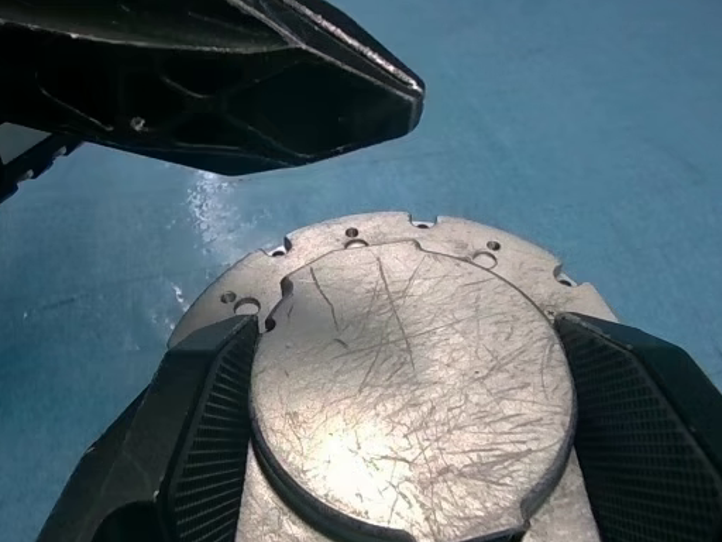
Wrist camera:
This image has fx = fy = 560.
The spot at pixel (491, 418) is how far from the camera? -> 8.7 centimetres
The spot at pixel (449, 120) is how far from the camera? -> 22.4 centimetres
The spot at pixel (701, 275) is how far from the camera? -> 17.5 centimetres
The spot at pixel (511, 158) is how far from the camera? -> 20.9 centimetres
The spot at pixel (714, 89) is how far from the camera? -> 25.0 centimetres
The spot at pixel (494, 378) is how far from the camera? -> 9.2 centimetres
Quick one: depth of the spot at pixel (40, 253)? -> 17.2 centimetres
